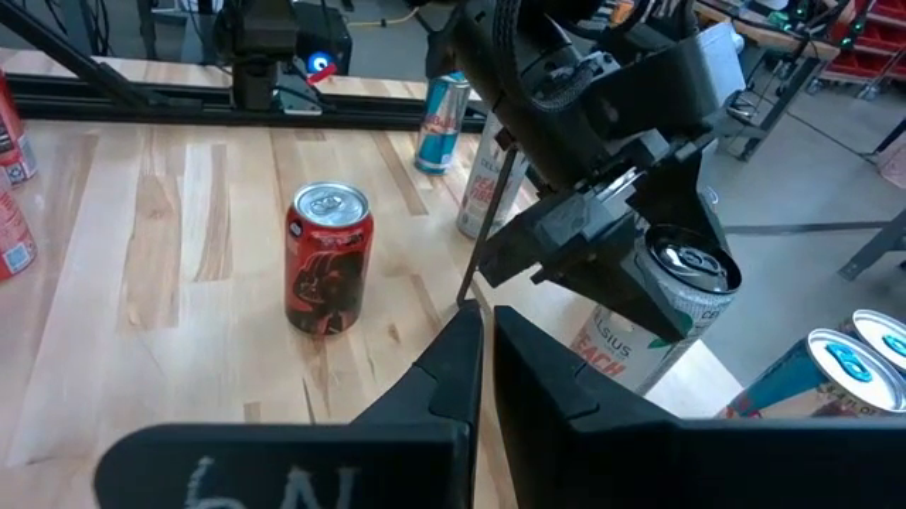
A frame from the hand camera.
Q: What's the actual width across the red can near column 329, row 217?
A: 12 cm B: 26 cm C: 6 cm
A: C
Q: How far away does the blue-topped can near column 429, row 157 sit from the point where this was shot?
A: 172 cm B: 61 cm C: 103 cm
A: B
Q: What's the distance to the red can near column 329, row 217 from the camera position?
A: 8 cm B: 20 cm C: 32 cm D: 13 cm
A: C
